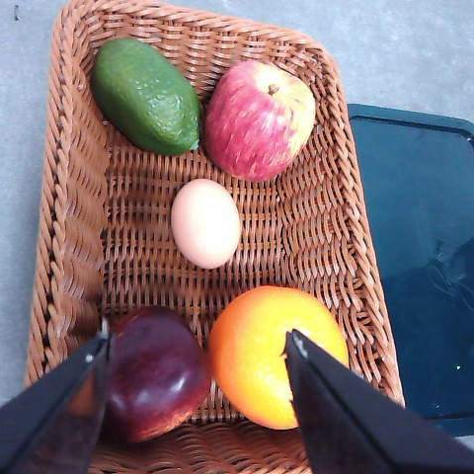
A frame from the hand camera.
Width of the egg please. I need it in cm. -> ~4.4 cm.
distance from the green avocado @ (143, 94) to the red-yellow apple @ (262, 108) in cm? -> ~7.4 cm.
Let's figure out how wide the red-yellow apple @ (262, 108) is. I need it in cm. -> ~6.6 cm.
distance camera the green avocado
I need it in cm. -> ~27.9 cm.
